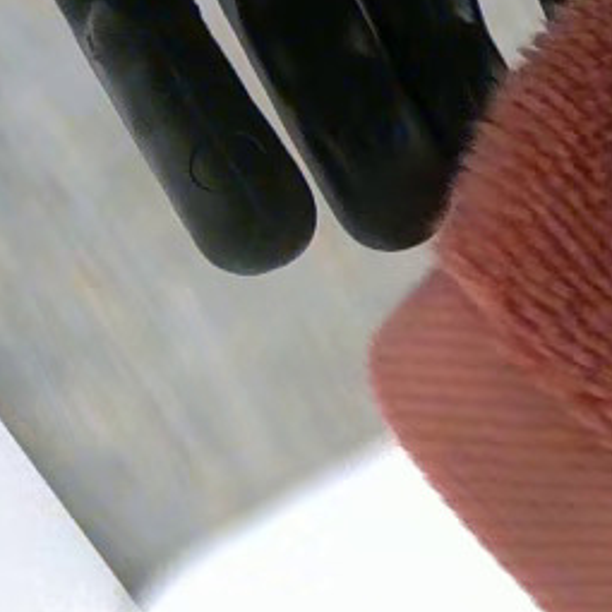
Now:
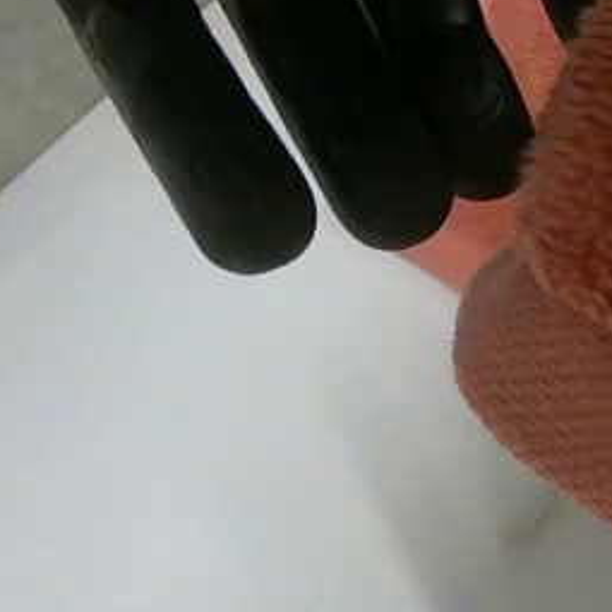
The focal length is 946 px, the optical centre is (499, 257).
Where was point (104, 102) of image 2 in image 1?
[353, 455]
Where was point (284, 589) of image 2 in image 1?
out of view
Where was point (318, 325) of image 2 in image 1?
out of view
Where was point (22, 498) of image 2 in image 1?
out of view
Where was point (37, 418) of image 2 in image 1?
out of view
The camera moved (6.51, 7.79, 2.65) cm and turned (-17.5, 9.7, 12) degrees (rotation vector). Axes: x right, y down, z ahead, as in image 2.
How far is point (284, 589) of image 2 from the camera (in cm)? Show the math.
Same point in image 1: out of view, so can't triangulate
Depth by eye ≈ 26.1 cm
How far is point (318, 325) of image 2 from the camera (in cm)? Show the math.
Same point in image 1: out of view, so can't triangulate
Depth by eye ≈ 33.5 cm
